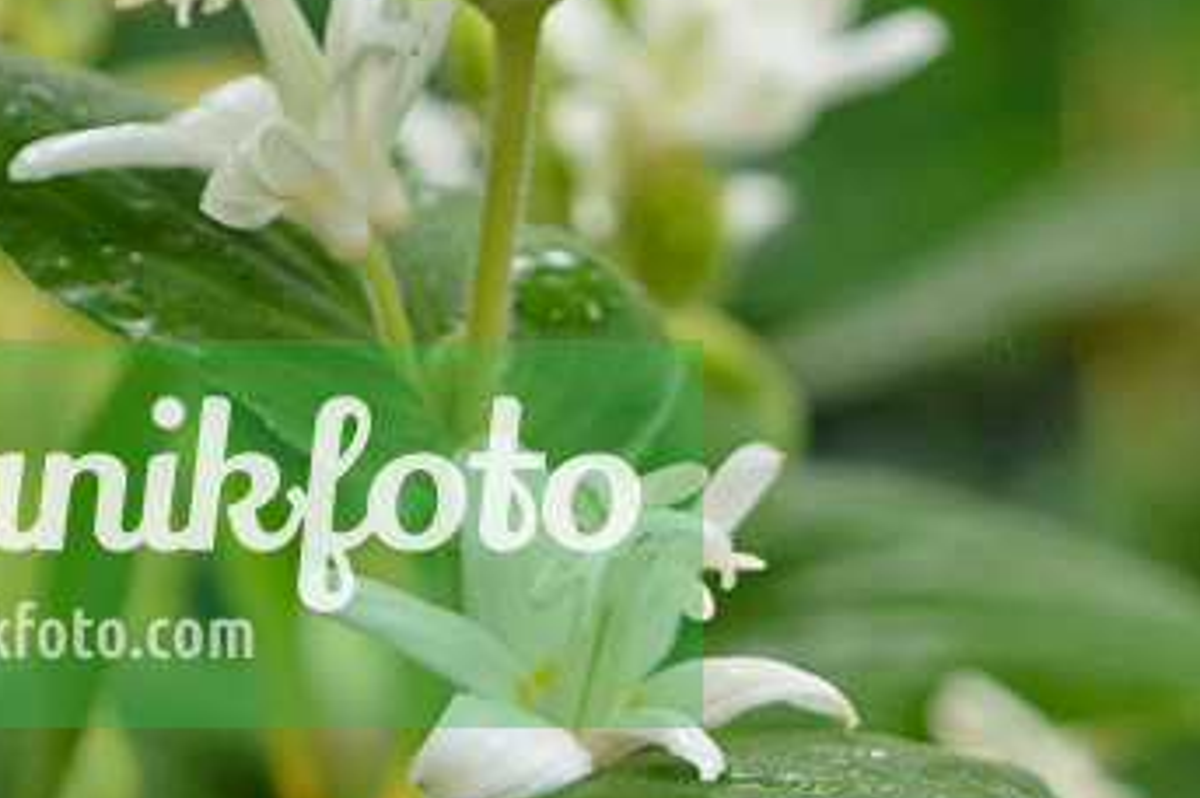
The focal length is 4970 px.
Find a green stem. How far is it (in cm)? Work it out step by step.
Location: (505, 169)
Edge pixels: (484, 344), (523, 5)
Span in the image = sqrt((523 - 484)**2 + (344 - 5)**2) = 341 px
True span ~ 2.0 cm
Distance = focal length * true span / span in the image = 4970 * 2.0 / 341 = 29.1 cm
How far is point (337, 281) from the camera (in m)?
0.297
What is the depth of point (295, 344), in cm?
28.9
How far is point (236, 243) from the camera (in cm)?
29.5
